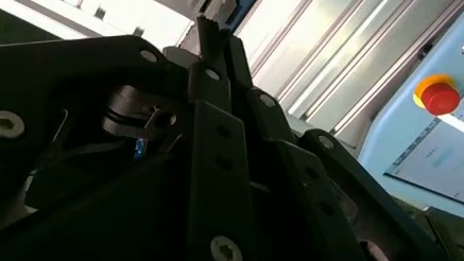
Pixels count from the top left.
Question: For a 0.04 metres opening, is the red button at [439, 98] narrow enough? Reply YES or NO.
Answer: YES

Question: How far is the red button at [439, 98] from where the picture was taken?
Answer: 36.7 centimetres or so.

